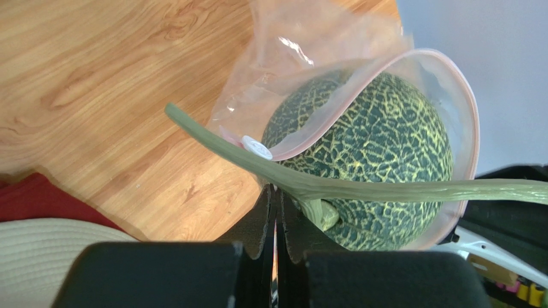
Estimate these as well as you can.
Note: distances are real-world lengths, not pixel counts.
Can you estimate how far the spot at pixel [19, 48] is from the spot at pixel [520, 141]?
84.5 centimeters.
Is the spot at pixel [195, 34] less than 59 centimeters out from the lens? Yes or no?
Yes.
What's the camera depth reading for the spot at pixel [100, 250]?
3.2 centimeters.
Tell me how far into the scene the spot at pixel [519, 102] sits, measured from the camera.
55.9 centimeters.
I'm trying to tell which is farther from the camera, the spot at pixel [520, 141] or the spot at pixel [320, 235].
The spot at pixel [520, 141].
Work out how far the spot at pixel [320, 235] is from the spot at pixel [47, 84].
28.5 centimeters.
